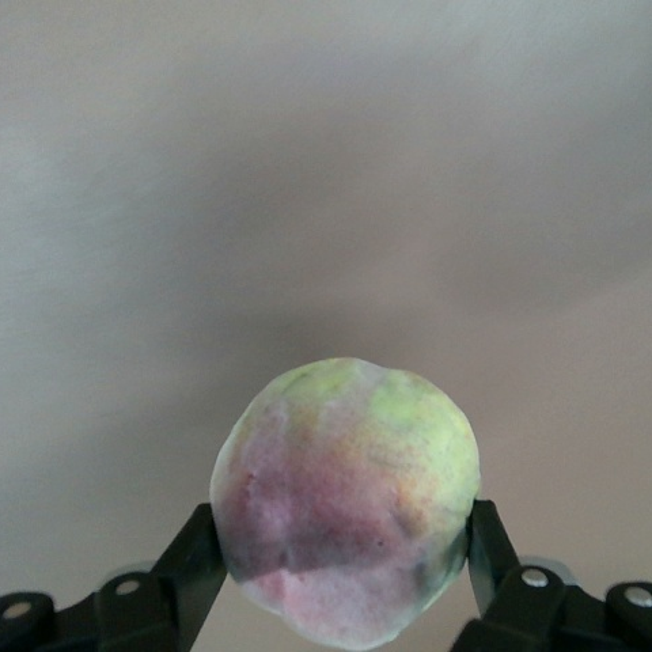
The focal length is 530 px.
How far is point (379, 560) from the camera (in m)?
0.123
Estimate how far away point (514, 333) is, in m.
0.282
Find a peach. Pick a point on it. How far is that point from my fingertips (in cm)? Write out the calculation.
Where the fingertips would meet: at (346, 519), depth ≈ 16.4 cm
Peach: at (345, 478), depth ≈ 12.5 cm
Forward = object depth - fingertip depth = 12.5 - 16.4 = -3.9 cm
Right of the fingertips ≈ 0.2 cm
Down from the fingertips ≈ -2.4 cm
Total distance = √(forward² + right² + down²) = √((-3.9)² + 0.2² + (-2.4)²) = 4.6 cm
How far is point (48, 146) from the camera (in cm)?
23.8
